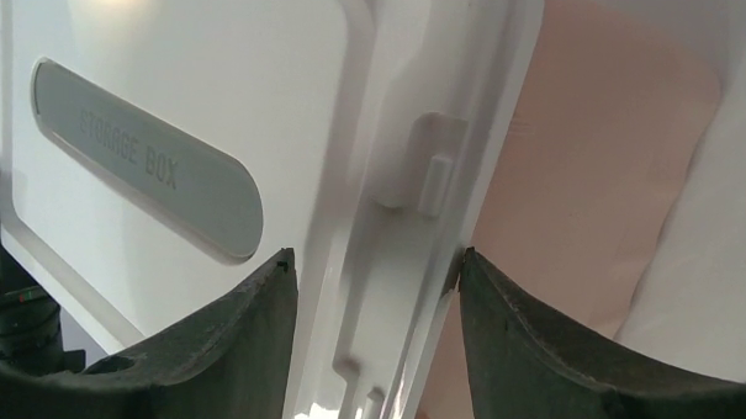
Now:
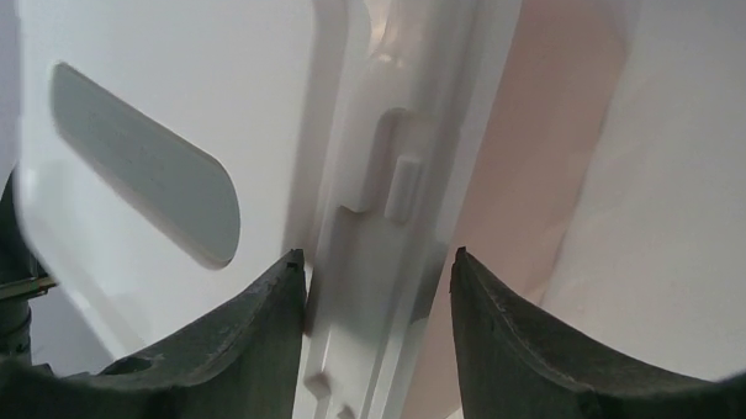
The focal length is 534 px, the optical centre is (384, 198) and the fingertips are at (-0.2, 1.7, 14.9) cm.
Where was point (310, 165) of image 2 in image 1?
[338, 164]
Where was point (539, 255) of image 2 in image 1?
[610, 287]
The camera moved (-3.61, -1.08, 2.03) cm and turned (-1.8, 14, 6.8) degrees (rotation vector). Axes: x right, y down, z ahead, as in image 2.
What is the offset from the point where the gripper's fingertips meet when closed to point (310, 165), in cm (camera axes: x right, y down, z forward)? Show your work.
Same point in image 1: (338, 164)
Lens distortion: small
Corrected for the turn = (338, 164) rotated by (1.8, -14, -6.8) degrees = (196, 159)
Parallax in x = 196 - 310 = -114 px
Pixels from centre = 196 - 384 = -188 px
Depth = (focal length * move right - pixels from centre * move ahead) / parallax = (534 * (-3.61) - (-188) * 2.03) / (-114) = (-1927.74 - (-381.64)) / (-114) = -1546.1 / (-114) = 13.6 cm
Right of the camera = (x - centre x) * depth / focal length = (310 - 384) * 13.6 / 534 = -1.9 cm
Down from the camera = (y - centre y) * depth / focal length = (165 - 198) * 13.6 / 534 = -0.8 cm
From the fingertips = (right, down, depth) - fingertips = (-1.9, -0.8, 13.6) - (-0.2, 1.7, 14.9) = (-1.7, -2.5, -1.3) cm
Between the fingers? no
